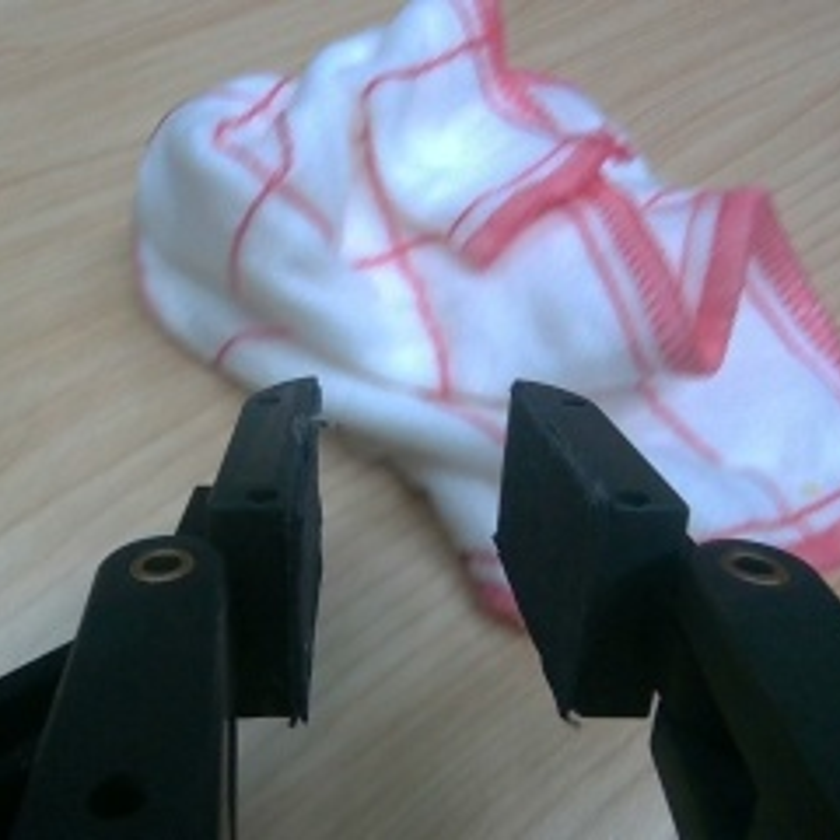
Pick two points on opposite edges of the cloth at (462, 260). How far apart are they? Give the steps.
Physical span ~ 15.6 cm
Edges: (251, 79), (822, 569)
Span in the image = sqrt((822 - 251)**2 + (569 - 79)**2) = 752 px
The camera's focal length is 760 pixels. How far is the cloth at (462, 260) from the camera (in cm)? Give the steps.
Depth = focal length * physical span / span in the image = 760 * 15.6 / 752 = 15.8 cm
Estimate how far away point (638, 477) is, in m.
0.08
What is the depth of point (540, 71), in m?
0.24
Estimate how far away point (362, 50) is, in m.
0.16
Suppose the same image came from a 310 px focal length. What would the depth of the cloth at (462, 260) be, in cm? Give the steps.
Depth = focal length * physical span / span in the image = 310 * 15.6 / 752 = 6.4 cm
